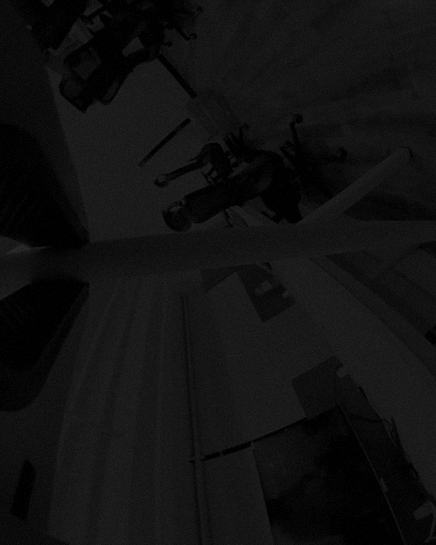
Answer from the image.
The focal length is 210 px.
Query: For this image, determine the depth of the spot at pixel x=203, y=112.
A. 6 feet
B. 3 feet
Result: A. 6 feet
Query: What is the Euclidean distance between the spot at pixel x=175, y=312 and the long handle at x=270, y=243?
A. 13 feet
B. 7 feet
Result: B. 7 feet
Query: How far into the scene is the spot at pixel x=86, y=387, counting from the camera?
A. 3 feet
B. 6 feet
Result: A. 3 feet
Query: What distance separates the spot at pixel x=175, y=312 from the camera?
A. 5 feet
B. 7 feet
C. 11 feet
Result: B. 7 feet
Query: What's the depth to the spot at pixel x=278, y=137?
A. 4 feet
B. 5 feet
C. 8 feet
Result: B. 5 feet
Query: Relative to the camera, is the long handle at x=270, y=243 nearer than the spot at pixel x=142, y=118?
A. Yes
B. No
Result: A. Yes
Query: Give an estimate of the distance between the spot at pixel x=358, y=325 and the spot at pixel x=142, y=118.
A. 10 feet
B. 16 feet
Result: A. 10 feet
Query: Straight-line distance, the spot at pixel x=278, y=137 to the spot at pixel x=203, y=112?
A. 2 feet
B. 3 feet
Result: B. 3 feet
